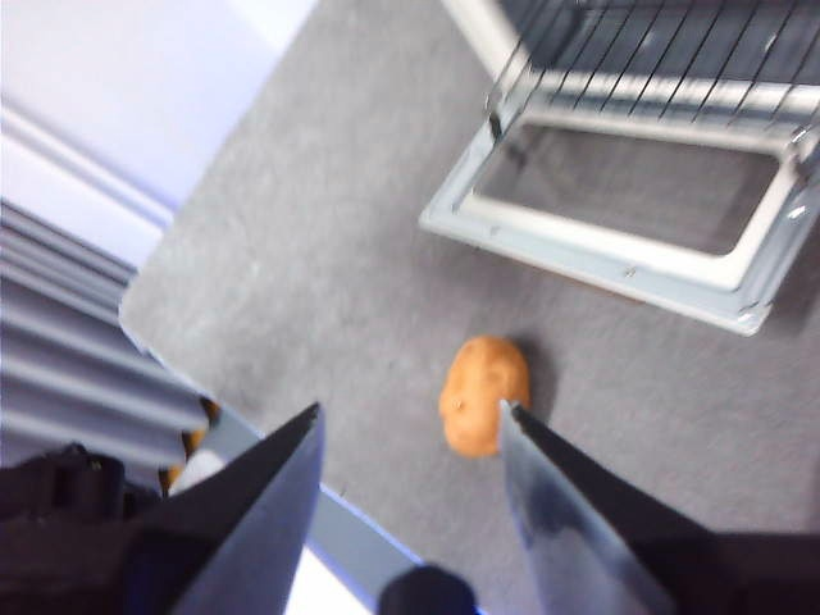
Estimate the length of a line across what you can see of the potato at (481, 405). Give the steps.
Physical size ≈ 9.3 cm
Endpoints: (459, 454), (511, 341)
Size in pixels = √((511 - 459)² + (454 - 341)²) = 124 px
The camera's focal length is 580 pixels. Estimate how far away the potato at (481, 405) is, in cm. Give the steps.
Depth = focal length · physical size / size in pixels = 580 · 9.3 / 124 = 43.5 cm
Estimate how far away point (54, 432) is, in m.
1.457
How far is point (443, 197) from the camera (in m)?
0.548
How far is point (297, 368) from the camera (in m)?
0.600
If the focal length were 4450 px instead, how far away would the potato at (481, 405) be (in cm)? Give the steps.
Depth = focal length · physical size / size in pixels = 4450 · 9.3 / 124 = 333.8 cm
